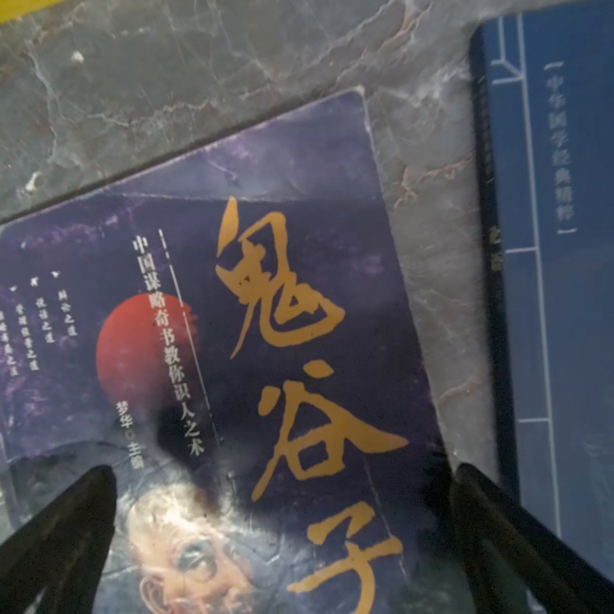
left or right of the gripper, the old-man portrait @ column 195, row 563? Left.
